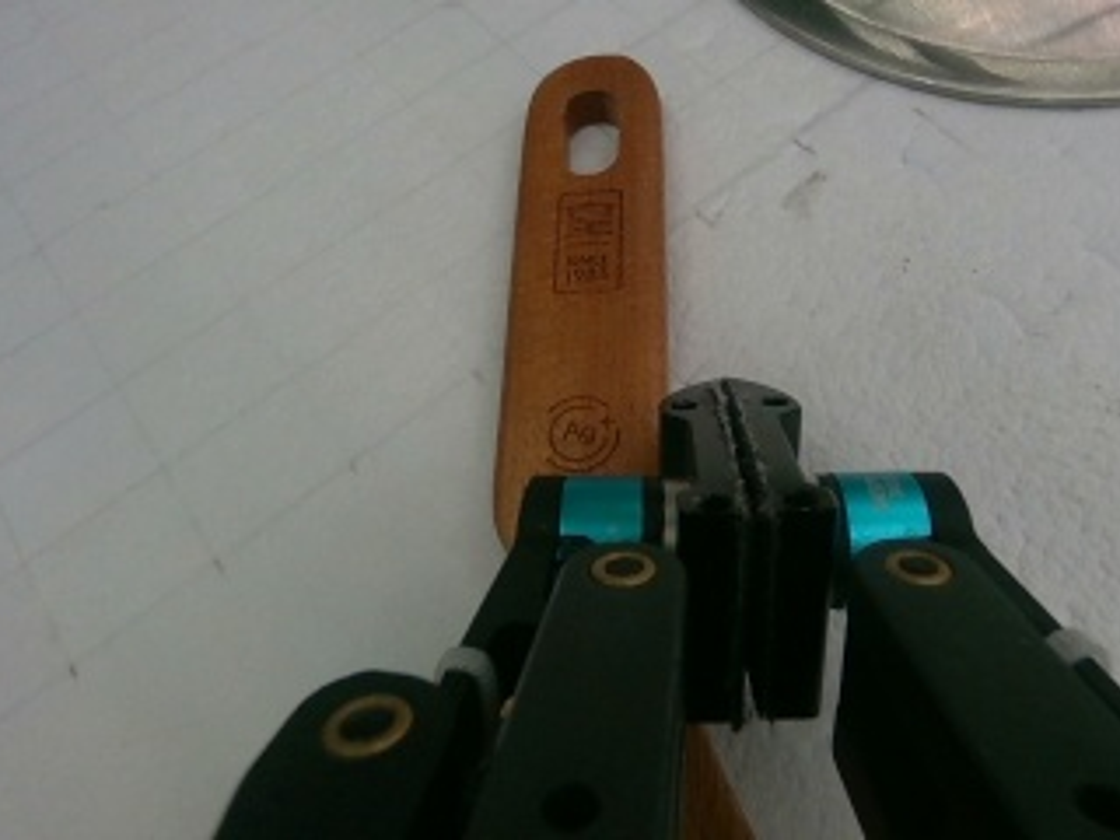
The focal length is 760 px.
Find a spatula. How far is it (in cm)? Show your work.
Position in the image: (586, 316)
Opposite edges: (513, 296), (663, 309)
Size in pixels = sqrt((663 - 513)^2 + (309 - 296)^2) = 151 px
True size ≈ 2.3 cm
Distance = focal length * true size / size in pixels = 760 * 2.3 / 151 = 11.6 cm
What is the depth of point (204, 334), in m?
0.13
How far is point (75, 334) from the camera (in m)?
0.13
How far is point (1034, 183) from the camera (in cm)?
13.1
